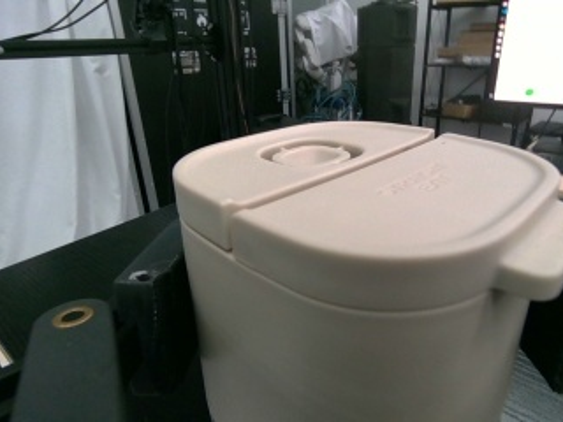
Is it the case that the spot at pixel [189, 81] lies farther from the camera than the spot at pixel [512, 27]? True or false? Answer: True
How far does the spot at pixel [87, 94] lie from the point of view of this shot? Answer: Around 160 cm
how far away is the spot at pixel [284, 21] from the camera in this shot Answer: Around 236 cm
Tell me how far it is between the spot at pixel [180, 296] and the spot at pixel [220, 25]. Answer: Around 129 cm
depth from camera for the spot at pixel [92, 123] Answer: Around 163 cm
